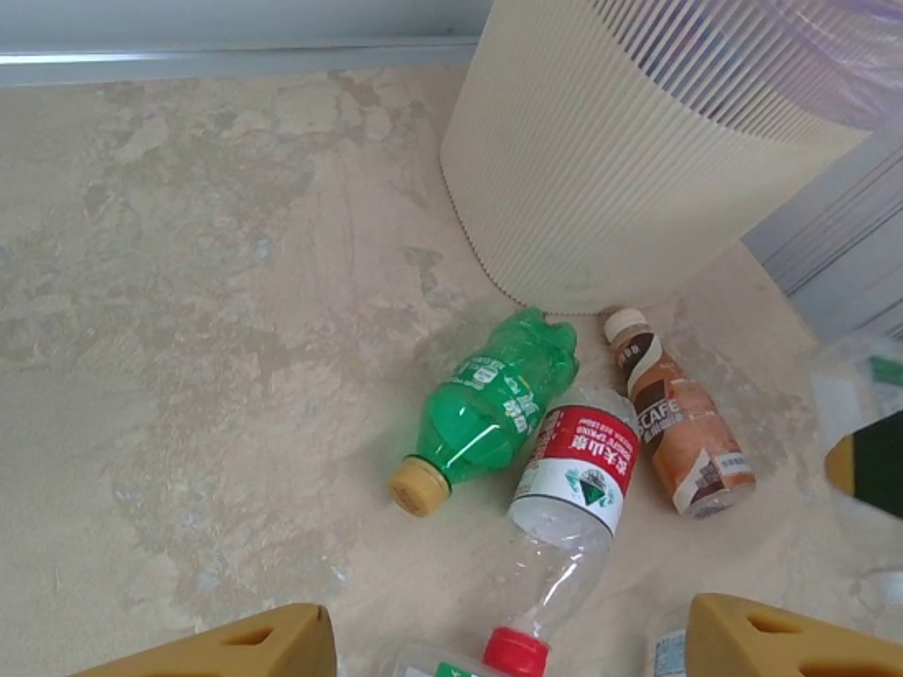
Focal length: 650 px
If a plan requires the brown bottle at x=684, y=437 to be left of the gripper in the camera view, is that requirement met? no
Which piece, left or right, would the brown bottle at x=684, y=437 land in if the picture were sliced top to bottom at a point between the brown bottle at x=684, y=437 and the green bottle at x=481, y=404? right
